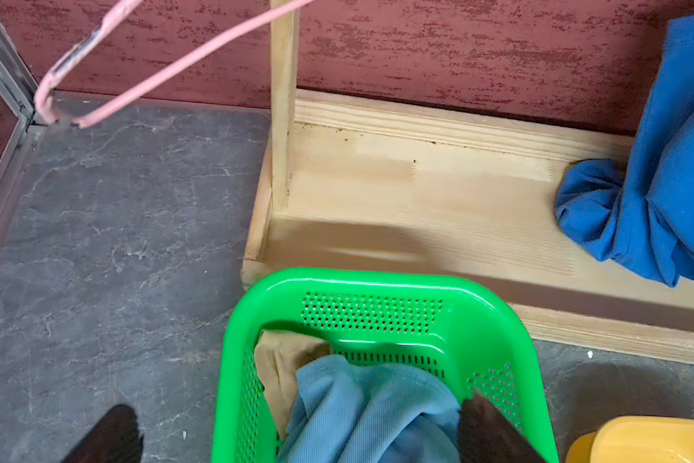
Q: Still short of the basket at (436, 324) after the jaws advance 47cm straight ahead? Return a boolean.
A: false
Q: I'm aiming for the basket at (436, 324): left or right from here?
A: right
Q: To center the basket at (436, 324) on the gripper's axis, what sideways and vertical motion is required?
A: right: 13.8cm, down: 23.8cm
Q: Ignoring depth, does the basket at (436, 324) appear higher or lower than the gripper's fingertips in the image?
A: higher
